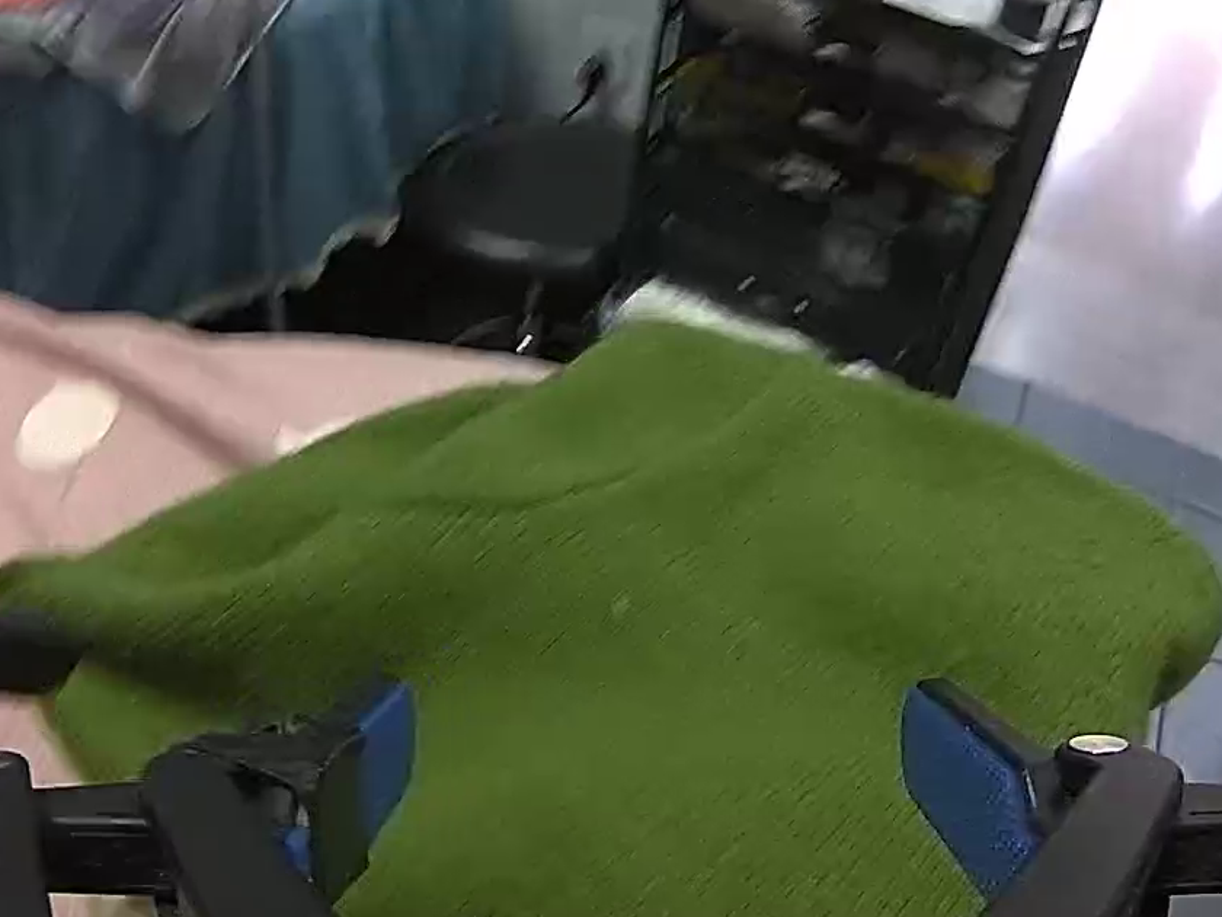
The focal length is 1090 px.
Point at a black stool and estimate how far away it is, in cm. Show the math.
Location: (527, 201)
Opposite edges: (400, 216), (618, 244)
Size in the image = √((618 − 400)² + (244 − 216)²) = 220 px
Physical size ≈ 23.7 cm
Distance = focal length × physical size / size in the image = 1090 × 23.7 / 220 = 117.4 cm
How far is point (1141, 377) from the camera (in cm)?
189.5
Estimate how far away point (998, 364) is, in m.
1.853
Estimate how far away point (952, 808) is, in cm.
11.4
